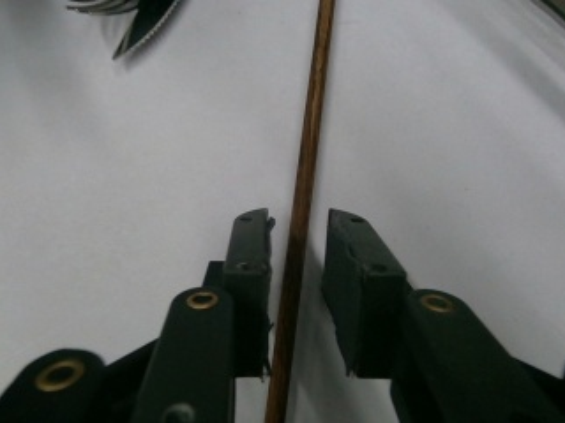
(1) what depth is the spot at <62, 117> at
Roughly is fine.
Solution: About 14 cm.
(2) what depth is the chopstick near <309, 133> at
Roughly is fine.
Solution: About 13 cm.
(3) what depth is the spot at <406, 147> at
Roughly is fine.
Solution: About 13 cm.
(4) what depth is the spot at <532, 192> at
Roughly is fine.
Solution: About 12 cm.
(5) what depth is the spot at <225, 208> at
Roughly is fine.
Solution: About 13 cm.
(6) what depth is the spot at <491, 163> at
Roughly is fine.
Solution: About 13 cm.
